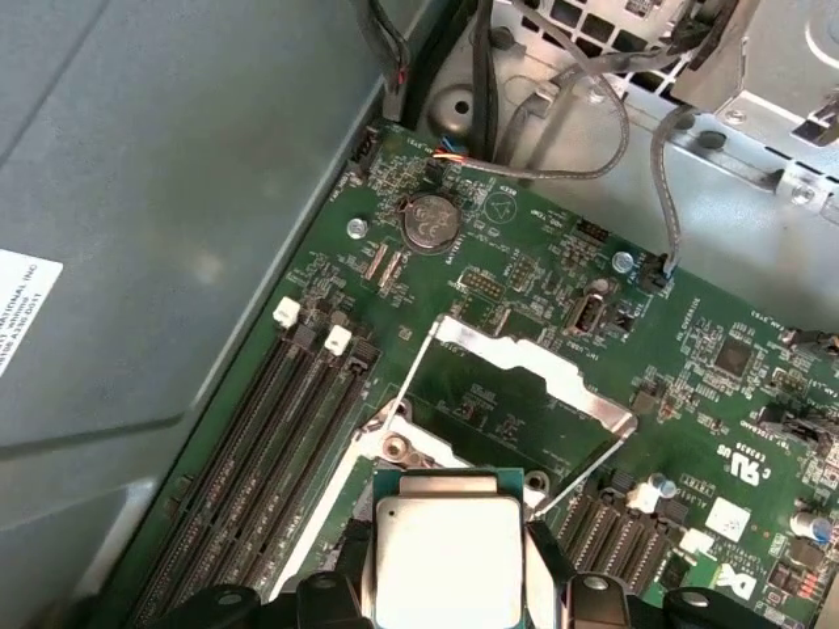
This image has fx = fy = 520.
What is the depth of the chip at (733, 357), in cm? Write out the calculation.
Physical size: about 1.3 cm
Edges: (726, 372), (741, 342)
Size in the image = sqrt((741 - 726)^2 + (372 - 342)^2) = 34 px
Depth = focal length * physical size / size in the image = 520 * 1.3 / 34 = 19.9 cm
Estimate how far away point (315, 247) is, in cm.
19.7
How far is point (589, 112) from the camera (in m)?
0.22
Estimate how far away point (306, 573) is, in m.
0.18
